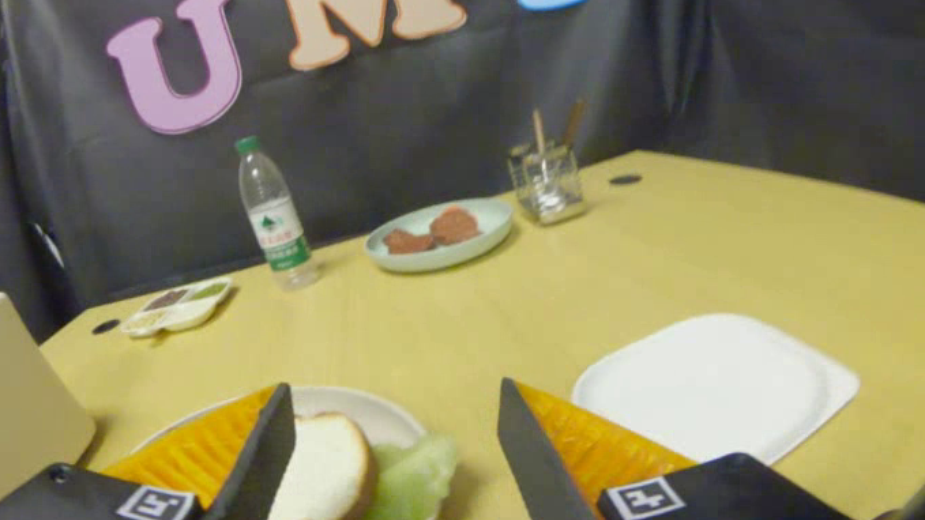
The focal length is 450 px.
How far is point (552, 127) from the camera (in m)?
0.86
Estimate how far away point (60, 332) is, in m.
0.68
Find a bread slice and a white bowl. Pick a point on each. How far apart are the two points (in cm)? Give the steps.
Bread slice: at (320, 509), depth ≈ 15.0 cm
White bowl: at (491, 210), depth ≈ 64.3 cm
Offset across the image ≈ 22.7 cm
Depth offset = 64.3 − 15.0 = 49.3 cm
Straight-line distance = √(offset across the image² + depth offset²) = √(22.7² + 49.3²) = 54.3 cm
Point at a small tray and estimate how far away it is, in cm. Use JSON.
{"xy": [181, 308], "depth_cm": 59.9}
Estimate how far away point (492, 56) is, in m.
0.84
